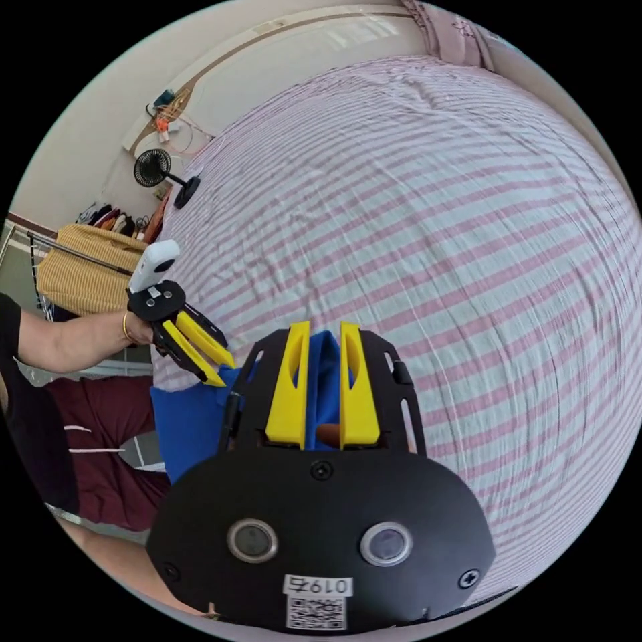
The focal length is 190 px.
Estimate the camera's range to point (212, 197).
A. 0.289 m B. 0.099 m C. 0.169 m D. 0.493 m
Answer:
D.
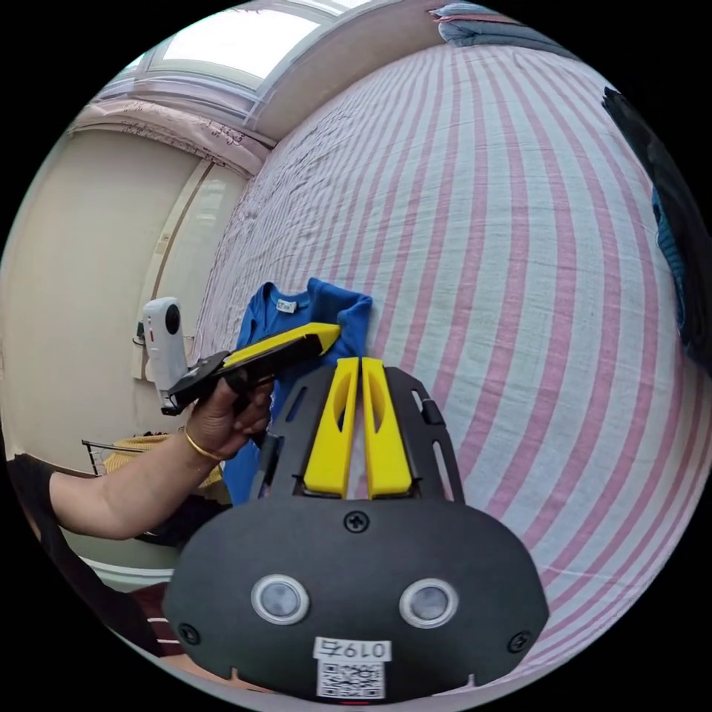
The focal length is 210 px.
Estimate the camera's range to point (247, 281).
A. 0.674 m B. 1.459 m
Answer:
A.
